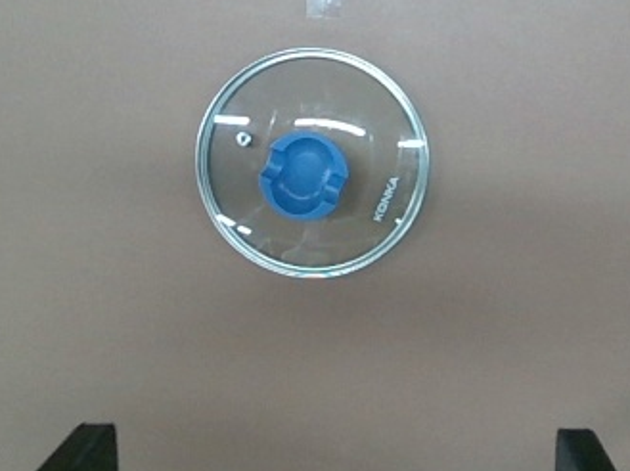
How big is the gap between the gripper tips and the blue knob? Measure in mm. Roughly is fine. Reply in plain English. The blue knob is located 349 mm from the end effector's fingertips.
